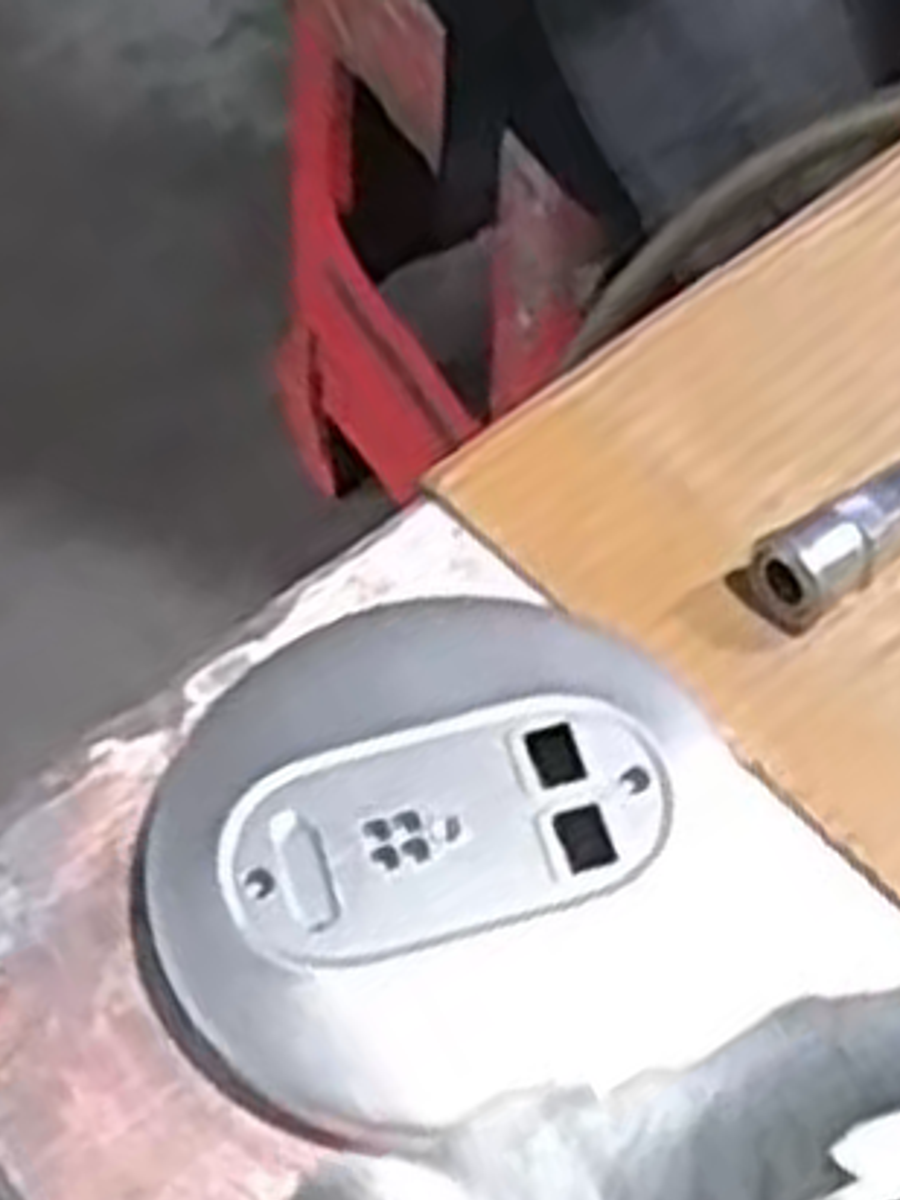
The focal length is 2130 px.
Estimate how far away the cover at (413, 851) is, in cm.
49.4
